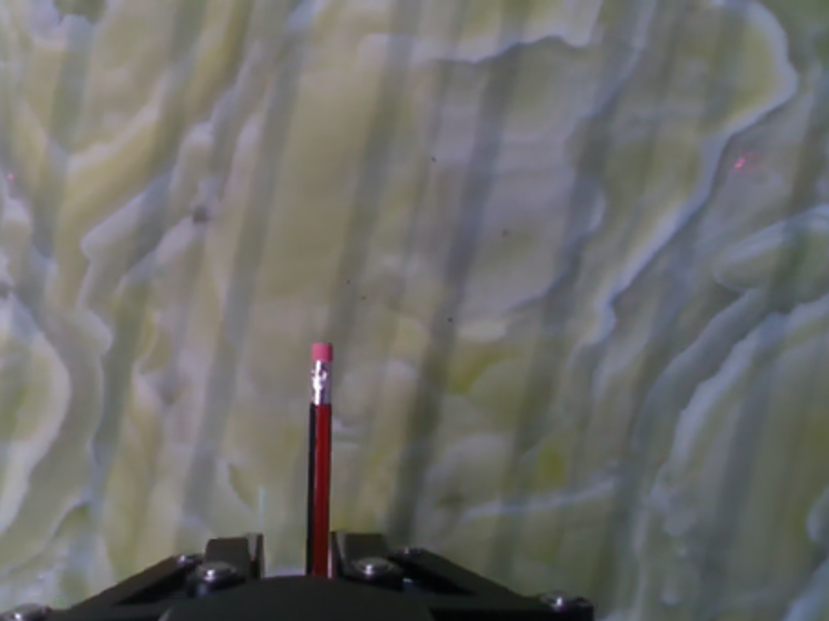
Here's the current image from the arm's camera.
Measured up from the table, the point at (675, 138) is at 0.0 centimeters.
